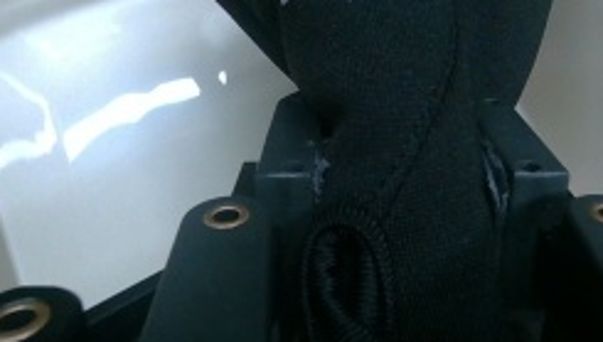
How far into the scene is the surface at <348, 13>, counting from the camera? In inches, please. 3.5 inches, roughly.
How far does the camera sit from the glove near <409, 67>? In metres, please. It's 0.086 metres away.
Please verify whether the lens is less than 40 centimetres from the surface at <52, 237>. Yes.
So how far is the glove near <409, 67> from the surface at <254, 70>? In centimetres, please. About 11.1 centimetres apart.
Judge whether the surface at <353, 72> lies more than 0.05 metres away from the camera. Yes.
